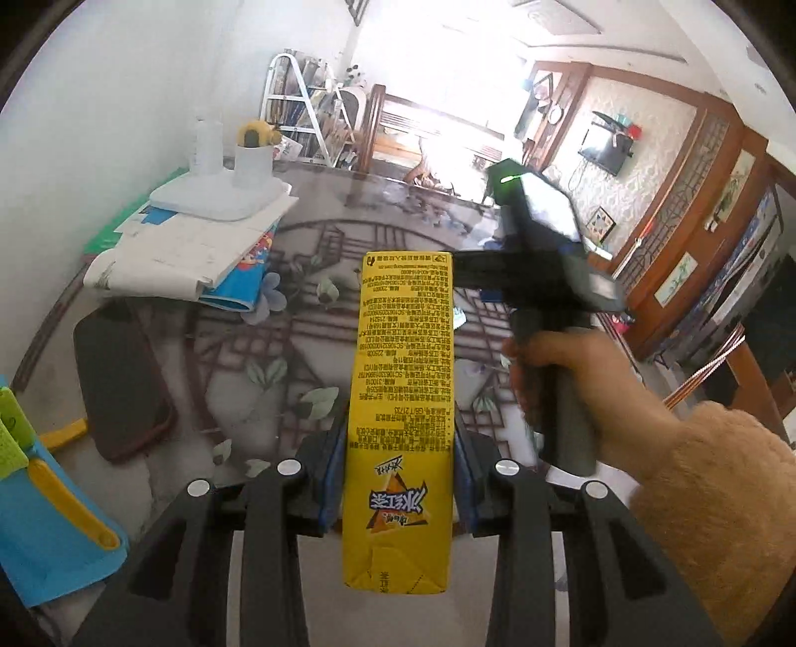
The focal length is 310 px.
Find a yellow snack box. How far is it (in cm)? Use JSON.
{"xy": [399, 459], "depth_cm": 9.3}
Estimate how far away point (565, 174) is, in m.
2.886
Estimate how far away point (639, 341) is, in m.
1.925
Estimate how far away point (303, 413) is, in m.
0.227
